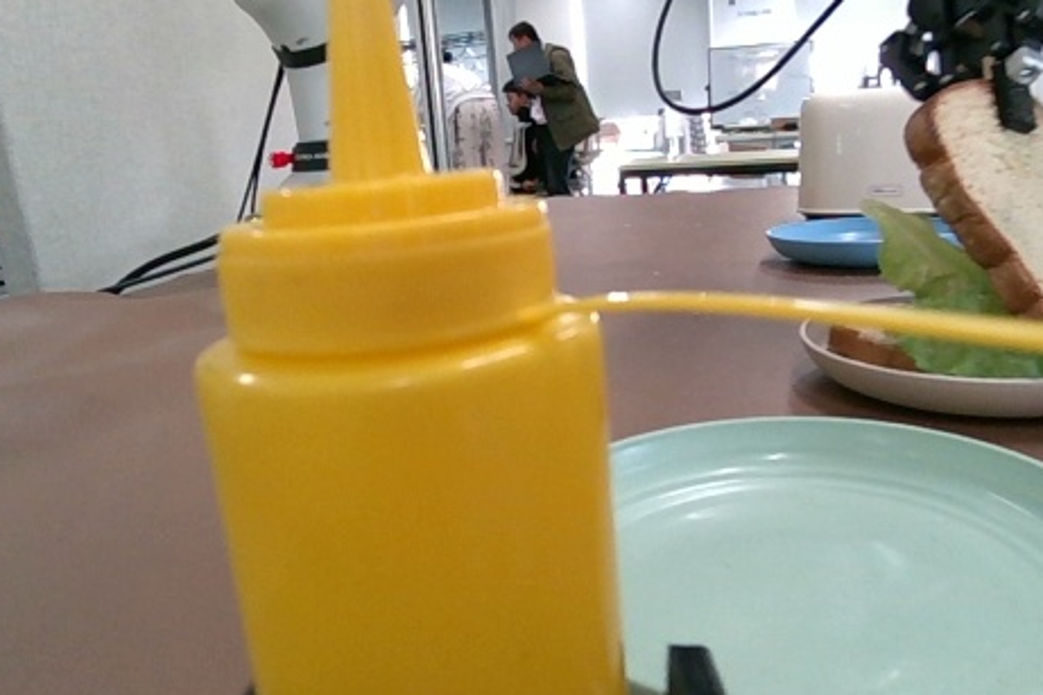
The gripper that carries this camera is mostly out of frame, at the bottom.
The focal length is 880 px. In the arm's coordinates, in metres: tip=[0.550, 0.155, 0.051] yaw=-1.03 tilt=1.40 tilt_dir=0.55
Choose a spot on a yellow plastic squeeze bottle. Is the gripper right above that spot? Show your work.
Yellow plastic squeeze bottle: pixel (408, 426)
Going straight down, the gripper lands: below the image
Gap right in the image ≈ 0.002 m
Gap up in the image ≈ -0.059 m (measured in the arm's xy plane; from this camera angle, the point appears above the landing spot)
Image right, in the arm's axes = (cos(yaw), sin(yaw)) = (cos(-1.03), sin(-1.03)) = (0.515, -0.857)
Image up, in the arm's axes = (-sin(yaw), cos(yaw)) = (0.857, 0.515)
Move = gap right × image right + gap up × image up = 0.002 × (0.515, -0.857) + (-0.059) × (0.857, 0.515) = (-0.050, -0.032) m
Goal = tip + move = (0.550, 0.155) + (-0.050, -0.032) = (0.500, 0.123) m
Length of the move = √((-0.050)² + (-0.032)²) = 0.059 m
Lined up (within 0.02 m)? 0.059 ≥ 0.02, so no
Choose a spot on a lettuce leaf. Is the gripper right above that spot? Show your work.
Lettuce leaf: pixel (921, 263)
Going straight down, the gripper lands: below the image
Gap right in the image ≈ 0.214 m
Gap up in the image ≈ 0.327 m
Image right, in the arm's axes = (cos(yaw), sin(yaw)) = (cos(-1.03), sin(-1.03)) = (0.515, -0.857)
Image up, in the arm's axes = (-sin(yaw), cos(yaw)) = (0.857, 0.515)
Move = gap right × image right + gap up × image up = 0.214 × (0.515, -0.857) + 0.327 × (0.857, 0.515) = (0.390, -0.015) m
Goal = tip + move = (0.550, 0.155) + (0.390, -0.015) = (0.940, 0.140) m
Length of the move = √(0.390² + (-0.015)²) = 0.390 m
Lined up (within 0.02 m)? 0.390 ≥ 0.02, so no
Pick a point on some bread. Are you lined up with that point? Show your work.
Bread: pixel (1021, 200)
Going straight down, the gripper lands: below the image
Gap right in the image ≈ 0.249 m
Gap up in the image ≈ 0.294 m
Image right, in the arm's axes = (cos(yaw), sin(yaw)) = (cos(-1.03), sin(-1.03)) = (0.515, -0.857)
Image up, in the arm's axes = (-sin(yaw), cos(yaw)) = (0.857, 0.515)
Move = gap right × image right + gap up × image up = 0.249 × (0.515, -0.857) + 0.294 × (0.857, 0.515) = (0.380, -0.062) m
Goal = tip + move = (0.550, 0.155) + (0.380, -0.062) = (0.930, 0.093) m
Length of the move = √(0.380² + (-0.062)²) = 0.385 m
Lined up (within 0.02 m)? 0.385 ≥ 0.02, so no
